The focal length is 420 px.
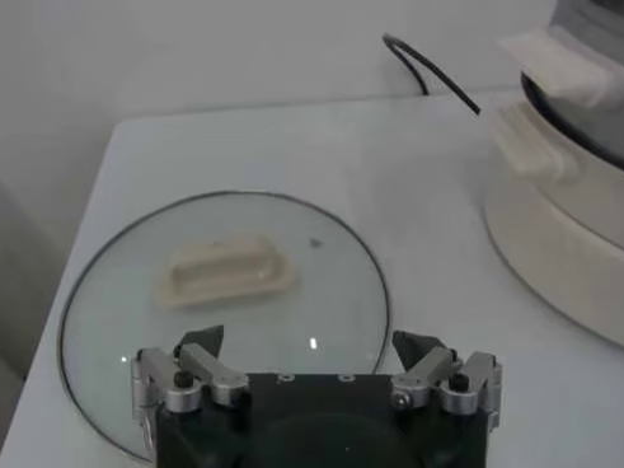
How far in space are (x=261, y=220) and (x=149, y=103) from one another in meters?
0.28

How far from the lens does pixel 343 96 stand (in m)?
0.61

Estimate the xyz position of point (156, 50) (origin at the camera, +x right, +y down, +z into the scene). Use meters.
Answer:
(-0.198, -0.234, 0.520)

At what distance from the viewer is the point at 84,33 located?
491 mm

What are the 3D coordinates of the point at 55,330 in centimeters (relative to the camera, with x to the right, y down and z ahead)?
(-21.1, 7.9, 32.9)

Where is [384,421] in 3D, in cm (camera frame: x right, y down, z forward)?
(2.4, 6.2, 13.9)

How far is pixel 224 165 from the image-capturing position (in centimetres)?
49.7

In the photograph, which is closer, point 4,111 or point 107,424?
point 107,424

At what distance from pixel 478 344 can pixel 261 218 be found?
0.752ft

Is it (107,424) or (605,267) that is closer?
(107,424)

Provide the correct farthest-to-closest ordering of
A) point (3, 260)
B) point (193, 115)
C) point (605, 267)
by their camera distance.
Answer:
point (3, 260) → point (193, 115) → point (605, 267)

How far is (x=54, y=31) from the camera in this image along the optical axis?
0.48 metres

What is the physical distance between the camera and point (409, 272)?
393 mm

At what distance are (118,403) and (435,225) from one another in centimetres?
32.9

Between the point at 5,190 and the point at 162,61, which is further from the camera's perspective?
the point at 5,190

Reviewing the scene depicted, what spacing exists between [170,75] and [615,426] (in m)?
0.58

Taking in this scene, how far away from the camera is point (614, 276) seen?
31.0cm

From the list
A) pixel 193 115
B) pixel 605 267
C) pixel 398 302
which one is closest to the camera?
pixel 605 267

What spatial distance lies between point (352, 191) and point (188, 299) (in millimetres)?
228

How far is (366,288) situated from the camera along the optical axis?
37.1 centimetres

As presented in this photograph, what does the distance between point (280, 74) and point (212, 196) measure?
22.9 cm

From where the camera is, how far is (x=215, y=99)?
58.0 centimetres

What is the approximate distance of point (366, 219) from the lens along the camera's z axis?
44.1 cm
